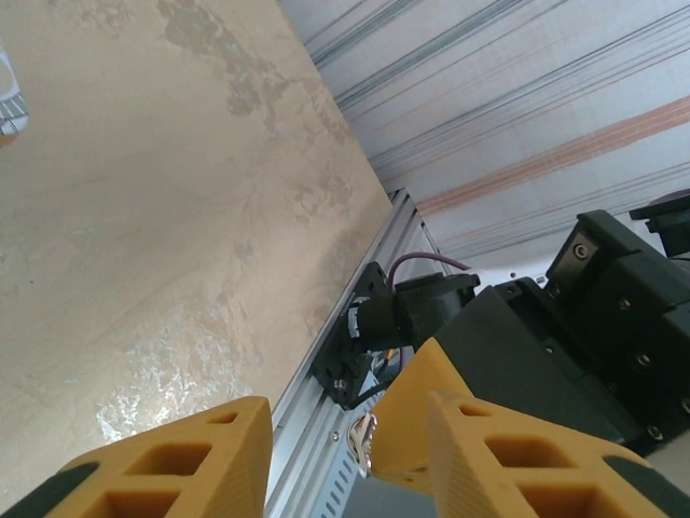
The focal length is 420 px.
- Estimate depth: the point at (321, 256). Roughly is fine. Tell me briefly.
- 496 mm, roughly.
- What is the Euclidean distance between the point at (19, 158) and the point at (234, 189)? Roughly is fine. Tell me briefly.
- Looks like 177 mm.
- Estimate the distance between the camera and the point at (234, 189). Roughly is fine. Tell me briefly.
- Depth: 411 mm.
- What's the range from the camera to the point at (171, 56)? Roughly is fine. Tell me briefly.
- It's roughly 391 mm from the lens.
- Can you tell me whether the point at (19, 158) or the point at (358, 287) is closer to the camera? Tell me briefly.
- The point at (19, 158), it seems.
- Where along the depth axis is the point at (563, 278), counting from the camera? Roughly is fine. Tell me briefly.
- I'd say 150 mm.
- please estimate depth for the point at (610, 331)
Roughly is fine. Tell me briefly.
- Approximately 130 mm.
